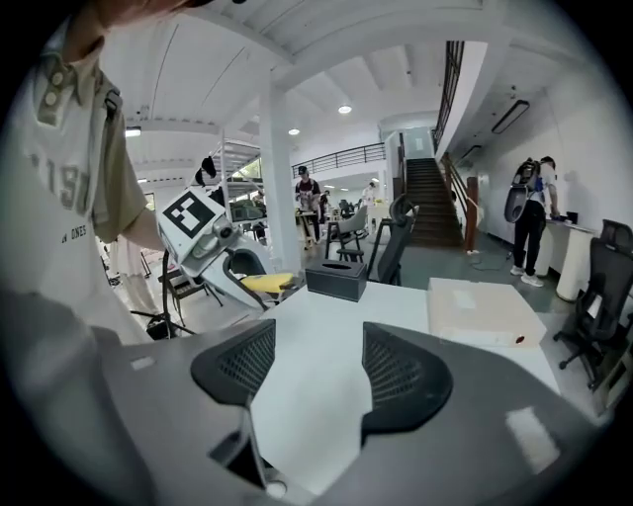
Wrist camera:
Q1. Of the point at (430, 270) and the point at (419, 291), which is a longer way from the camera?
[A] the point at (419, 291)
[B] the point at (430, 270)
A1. B

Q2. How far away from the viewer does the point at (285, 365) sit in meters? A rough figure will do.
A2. 0.3 m

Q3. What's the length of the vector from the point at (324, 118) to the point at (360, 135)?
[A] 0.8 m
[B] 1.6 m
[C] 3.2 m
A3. B

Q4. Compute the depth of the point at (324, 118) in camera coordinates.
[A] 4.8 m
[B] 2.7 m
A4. A

